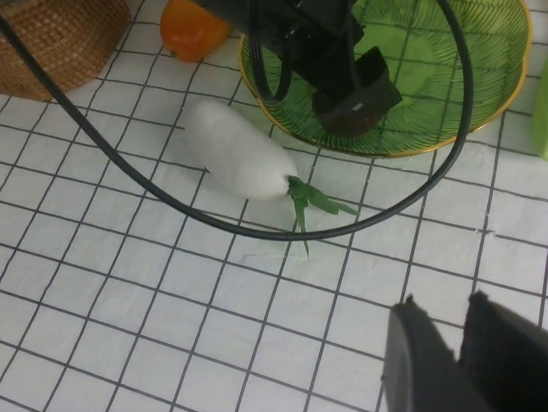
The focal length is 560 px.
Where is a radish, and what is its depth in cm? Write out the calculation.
Pixel: (248, 162)
Edges: (243, 195), (281, 146)
Size in pixels = sqrt((281 - 243)^2 + (195 - 146)^2) = 62 px
Actual size: about 5.1 cm
Distance from the camera = focal length * actual size / size in pixels = 560 * 5.1 / 62 = 46.1 cm
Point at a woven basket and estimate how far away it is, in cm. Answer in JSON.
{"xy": [70, 22], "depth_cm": 52.1}
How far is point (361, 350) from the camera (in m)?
0.413
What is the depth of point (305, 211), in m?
0.474
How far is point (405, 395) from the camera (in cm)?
8.6
